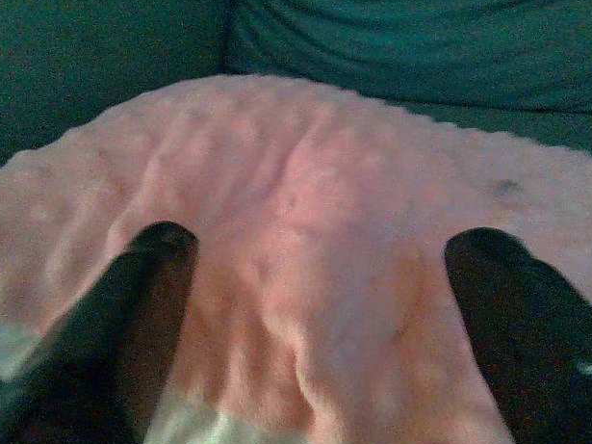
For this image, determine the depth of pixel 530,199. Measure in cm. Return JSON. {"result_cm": 16.5}
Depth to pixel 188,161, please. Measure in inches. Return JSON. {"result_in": 5.8}
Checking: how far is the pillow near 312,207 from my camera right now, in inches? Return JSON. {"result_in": 5.2}
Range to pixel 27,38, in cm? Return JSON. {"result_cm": 21.5}
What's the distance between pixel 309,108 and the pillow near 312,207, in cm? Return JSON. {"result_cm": 7.8}
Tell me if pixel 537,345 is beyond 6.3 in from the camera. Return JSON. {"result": false}
